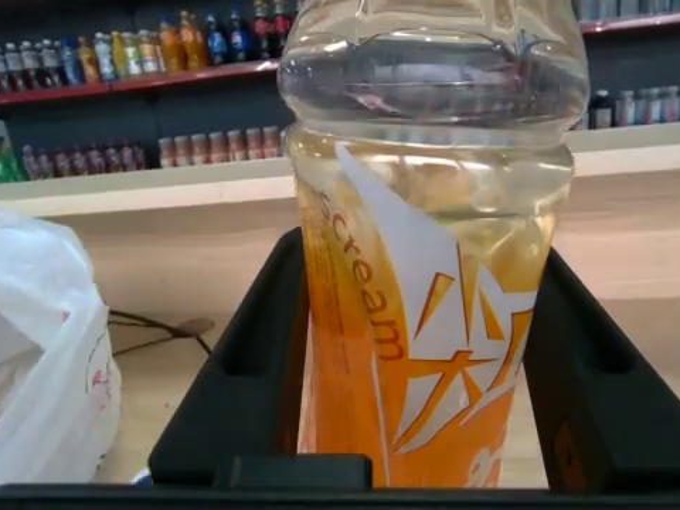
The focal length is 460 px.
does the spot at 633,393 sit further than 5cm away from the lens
Yep.

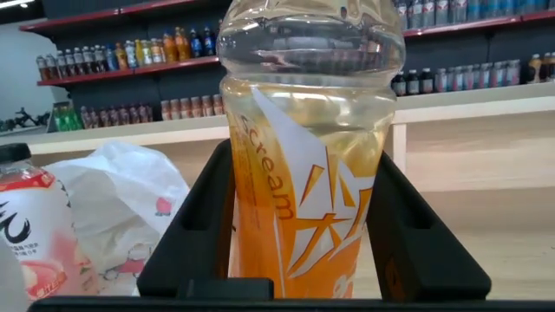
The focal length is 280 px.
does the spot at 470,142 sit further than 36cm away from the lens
Yep.

